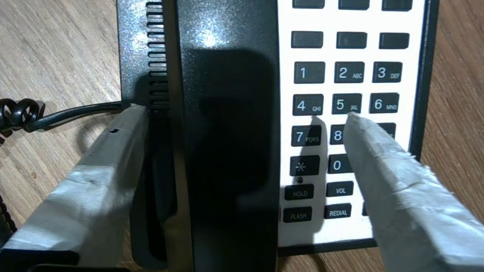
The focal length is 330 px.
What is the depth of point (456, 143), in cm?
20.9
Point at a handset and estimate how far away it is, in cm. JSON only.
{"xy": [223, 116], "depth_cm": 11.1}
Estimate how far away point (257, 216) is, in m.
0.117
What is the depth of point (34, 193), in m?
0.181
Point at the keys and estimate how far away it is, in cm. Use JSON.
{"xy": [338, 101], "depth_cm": 14.3}
